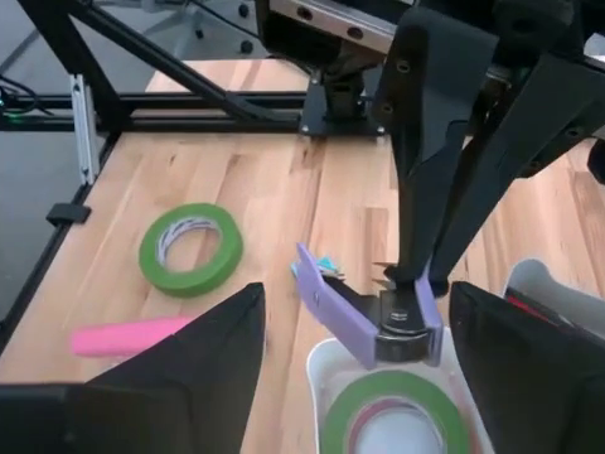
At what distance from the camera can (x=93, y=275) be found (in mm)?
521

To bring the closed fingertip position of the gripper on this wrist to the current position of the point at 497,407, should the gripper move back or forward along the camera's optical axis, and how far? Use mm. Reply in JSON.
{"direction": "back", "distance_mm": 28}

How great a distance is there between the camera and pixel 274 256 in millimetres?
500

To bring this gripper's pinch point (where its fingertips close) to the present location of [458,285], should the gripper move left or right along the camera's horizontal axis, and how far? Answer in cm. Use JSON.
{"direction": "right", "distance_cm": 2.3}

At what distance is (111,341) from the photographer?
1.259ft

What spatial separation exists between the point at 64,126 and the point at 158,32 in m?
1.973

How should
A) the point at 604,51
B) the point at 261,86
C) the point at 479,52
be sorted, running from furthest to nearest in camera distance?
the point at 604,51 → the point at 261,86 → the point at 479,52

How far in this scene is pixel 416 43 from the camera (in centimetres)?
12.5

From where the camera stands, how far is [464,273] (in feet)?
1.475

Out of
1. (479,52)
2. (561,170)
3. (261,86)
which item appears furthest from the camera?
(261,86)

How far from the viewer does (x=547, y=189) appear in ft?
1.625

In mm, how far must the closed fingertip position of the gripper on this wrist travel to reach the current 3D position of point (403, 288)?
17

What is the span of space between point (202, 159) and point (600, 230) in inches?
20.81

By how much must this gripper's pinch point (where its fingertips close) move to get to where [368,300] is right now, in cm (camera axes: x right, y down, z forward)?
(0.2, 0.1, 0.2)

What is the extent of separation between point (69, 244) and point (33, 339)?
13.0cm

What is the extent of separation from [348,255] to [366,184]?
4.36 inches

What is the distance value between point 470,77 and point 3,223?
2.054m

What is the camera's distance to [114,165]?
630 mm

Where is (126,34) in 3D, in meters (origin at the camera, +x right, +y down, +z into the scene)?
(-0.221, -0.243, 0.525)

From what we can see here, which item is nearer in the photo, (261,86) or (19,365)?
(19,365)

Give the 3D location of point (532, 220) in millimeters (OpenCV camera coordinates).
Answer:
(277, -8, 475)

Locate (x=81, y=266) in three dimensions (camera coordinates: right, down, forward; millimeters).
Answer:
(-280, 51, 532)

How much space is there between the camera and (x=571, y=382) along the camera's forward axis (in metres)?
0.060

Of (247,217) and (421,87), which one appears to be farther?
(247,217)

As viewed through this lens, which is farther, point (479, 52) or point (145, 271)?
point (145, 271)

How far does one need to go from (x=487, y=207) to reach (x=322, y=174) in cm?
44.5

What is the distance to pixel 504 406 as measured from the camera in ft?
0.257
